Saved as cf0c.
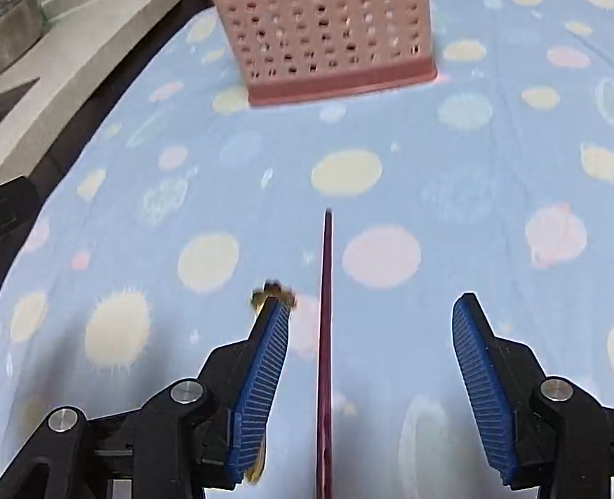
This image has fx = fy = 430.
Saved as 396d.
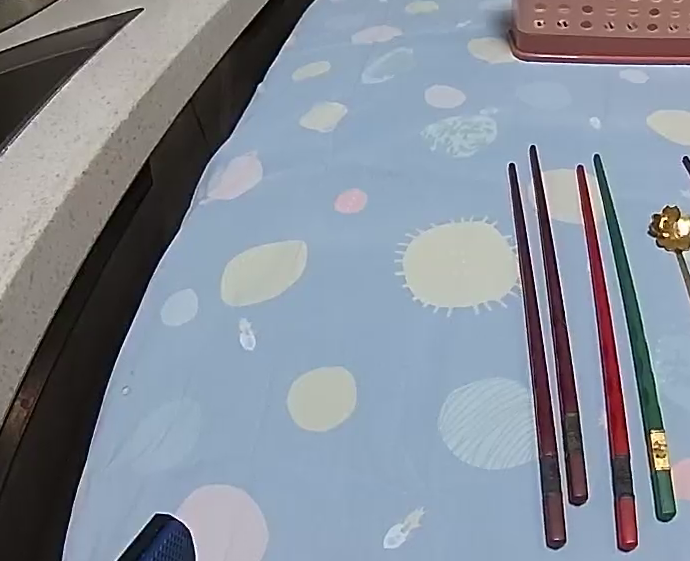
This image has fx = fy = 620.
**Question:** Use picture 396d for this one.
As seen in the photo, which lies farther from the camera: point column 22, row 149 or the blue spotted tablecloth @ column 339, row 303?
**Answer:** point column 22, row 149

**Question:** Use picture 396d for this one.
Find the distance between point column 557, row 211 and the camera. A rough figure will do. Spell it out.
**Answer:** thirty-three centimetres

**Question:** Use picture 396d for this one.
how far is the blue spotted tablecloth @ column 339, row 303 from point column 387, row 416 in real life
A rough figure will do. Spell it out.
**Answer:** seven centimetres

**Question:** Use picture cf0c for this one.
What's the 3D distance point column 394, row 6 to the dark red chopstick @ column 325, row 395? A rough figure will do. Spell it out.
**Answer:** twenty-nine centimetres

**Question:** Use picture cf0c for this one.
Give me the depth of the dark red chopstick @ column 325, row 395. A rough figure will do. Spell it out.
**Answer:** twenty-two centimetres

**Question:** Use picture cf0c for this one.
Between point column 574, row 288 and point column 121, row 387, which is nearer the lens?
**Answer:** point column 574, row 288

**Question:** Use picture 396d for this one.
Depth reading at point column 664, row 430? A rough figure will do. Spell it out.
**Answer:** twenty-three centimetres

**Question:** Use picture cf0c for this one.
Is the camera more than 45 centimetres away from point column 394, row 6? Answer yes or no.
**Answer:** no

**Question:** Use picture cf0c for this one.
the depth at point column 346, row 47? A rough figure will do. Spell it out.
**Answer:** thirty-five centimetres

